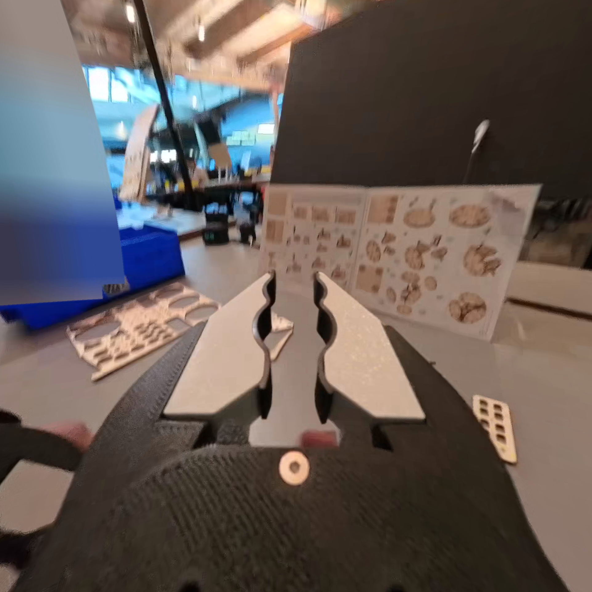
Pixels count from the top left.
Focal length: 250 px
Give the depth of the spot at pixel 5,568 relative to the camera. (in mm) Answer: about 154 mm
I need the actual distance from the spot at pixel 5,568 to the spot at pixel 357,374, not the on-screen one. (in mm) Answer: about 258 mm
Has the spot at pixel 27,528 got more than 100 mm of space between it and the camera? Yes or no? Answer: yes
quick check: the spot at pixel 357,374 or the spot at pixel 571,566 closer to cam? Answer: the spot at pixel 357,374
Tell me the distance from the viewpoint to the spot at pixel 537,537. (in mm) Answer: about 143 mm
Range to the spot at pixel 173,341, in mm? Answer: about 345 mm
